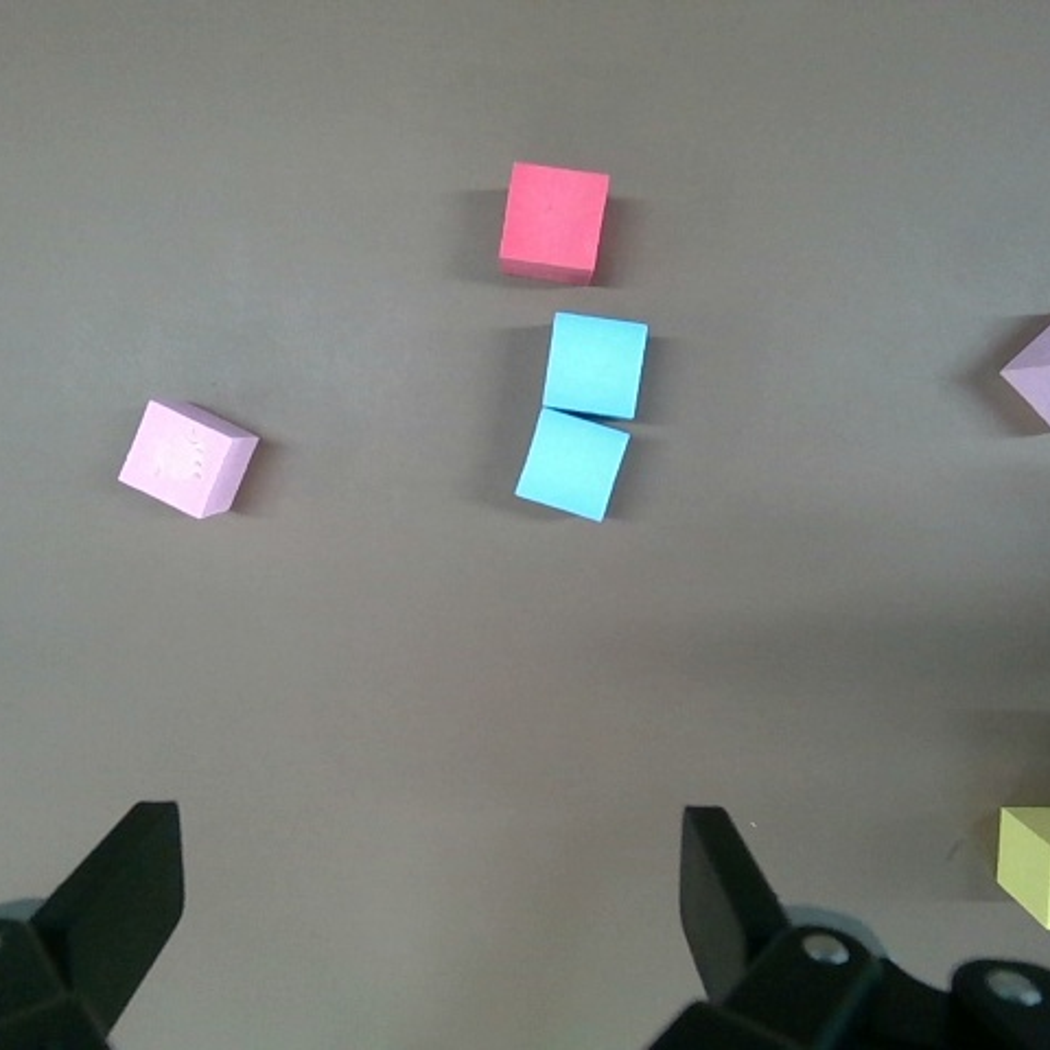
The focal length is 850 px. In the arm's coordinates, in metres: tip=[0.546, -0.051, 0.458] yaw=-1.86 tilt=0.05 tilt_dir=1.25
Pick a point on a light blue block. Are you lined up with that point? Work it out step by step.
Light blue block: at (576, 453)
Going straight down, the gripper lands at: (505, 563)
Gap right in the image ≈ 0.050 m
Gap up in the image ≈ 0.080 m
Image right, in the arm's axes = (cos(yaw), sin(yaw)) = (cos(-1.86), sin(-1.86)) = (-0.285, -0.958)
Image up, in the arm's axes = (-sin(yaw), cos(yaw)) = (0.958, -0.285)
Move = gap right × image right + gap up × image up = 0.050 × (-0.285, -0.958) + 0.080 × (0.958, -0.285) = (0.062, -0.071) m
Goal = tip + move = (0.546, -0.051) + (0.062, -0.071) = (0.608, -0.122) m
Length of the move = √(0.062² + (-0.071)²) = 0.094 m
Lined up (within 0.02 m)? 0.094 ≥ 0.02, so no
